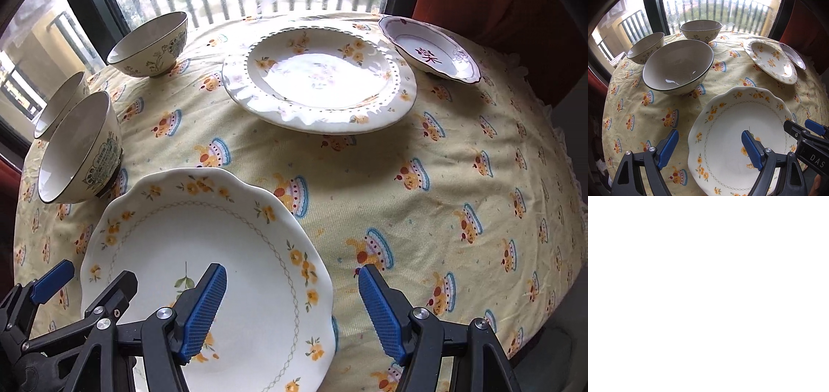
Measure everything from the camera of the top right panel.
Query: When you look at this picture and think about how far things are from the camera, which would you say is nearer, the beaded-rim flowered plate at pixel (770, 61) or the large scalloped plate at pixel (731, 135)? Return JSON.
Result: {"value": "large scalloped plate"}
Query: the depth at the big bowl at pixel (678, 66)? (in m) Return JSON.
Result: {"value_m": 0.173}
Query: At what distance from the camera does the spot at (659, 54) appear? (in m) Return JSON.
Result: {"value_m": 0.147}
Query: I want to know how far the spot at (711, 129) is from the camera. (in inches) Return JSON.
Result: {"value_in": 6.1}
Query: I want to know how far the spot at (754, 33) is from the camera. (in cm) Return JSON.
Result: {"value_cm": 44.3}
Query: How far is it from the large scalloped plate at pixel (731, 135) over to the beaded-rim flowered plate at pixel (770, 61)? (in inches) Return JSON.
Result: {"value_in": 10.5}
